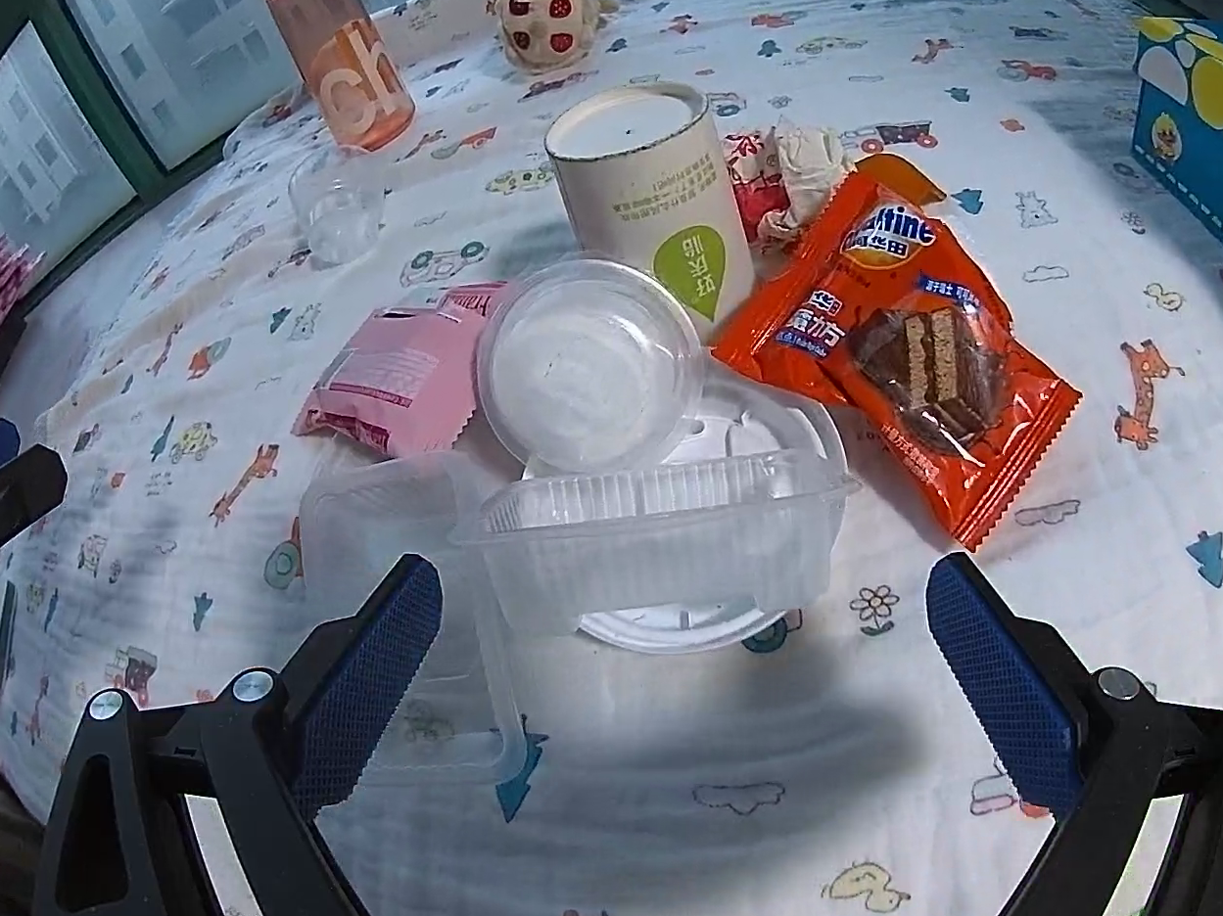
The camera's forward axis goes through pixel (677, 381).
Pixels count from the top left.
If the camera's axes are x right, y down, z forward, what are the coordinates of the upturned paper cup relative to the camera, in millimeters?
(-9, -55, 169)
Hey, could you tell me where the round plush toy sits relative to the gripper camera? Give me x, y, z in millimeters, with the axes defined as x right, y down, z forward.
(-99, -274, 374)
